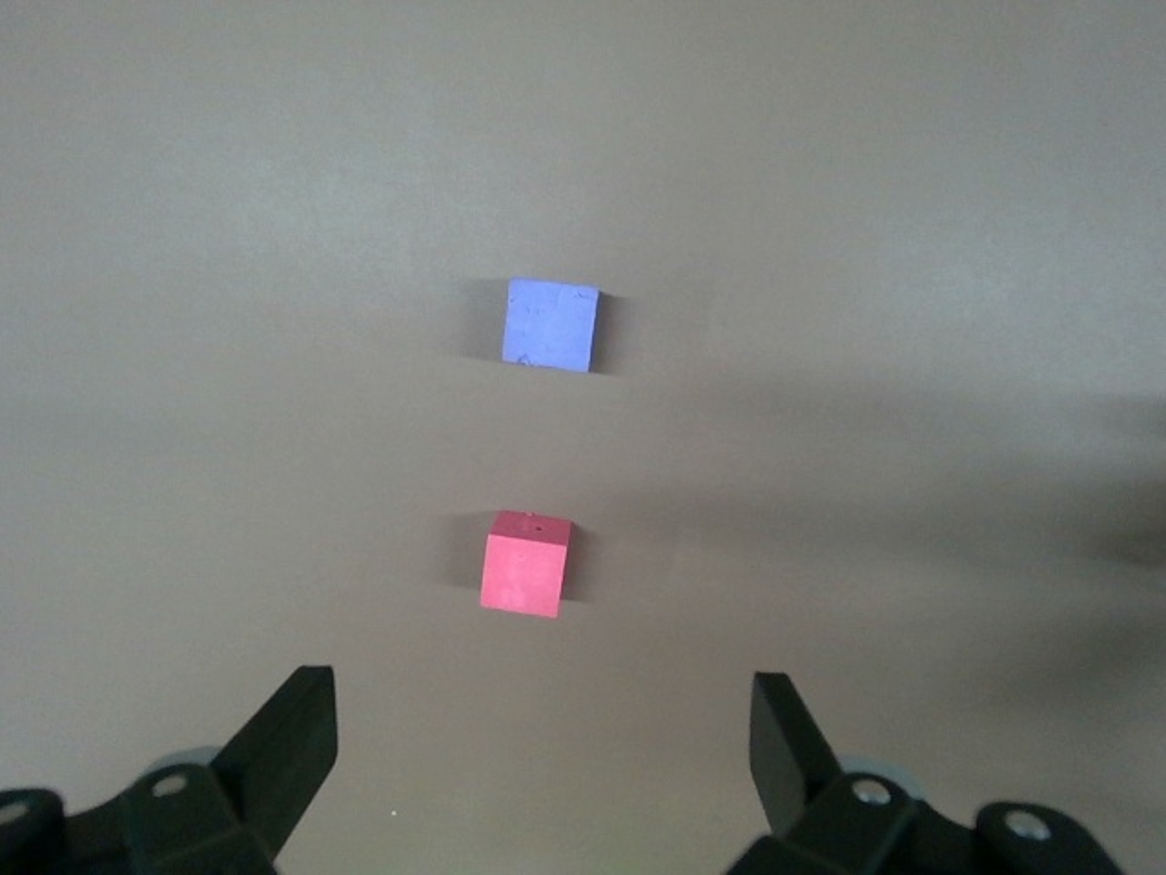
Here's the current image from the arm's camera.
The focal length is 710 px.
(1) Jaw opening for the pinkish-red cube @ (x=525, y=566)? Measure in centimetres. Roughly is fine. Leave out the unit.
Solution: 6
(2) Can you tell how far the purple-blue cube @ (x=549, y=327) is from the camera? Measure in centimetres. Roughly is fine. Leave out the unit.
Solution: 49
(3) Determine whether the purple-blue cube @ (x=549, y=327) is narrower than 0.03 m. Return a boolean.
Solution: false
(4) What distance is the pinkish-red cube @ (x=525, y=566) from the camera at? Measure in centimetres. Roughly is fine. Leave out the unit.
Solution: 53
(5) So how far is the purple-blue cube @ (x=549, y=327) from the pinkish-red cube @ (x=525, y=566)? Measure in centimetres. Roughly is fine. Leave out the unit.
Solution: 18
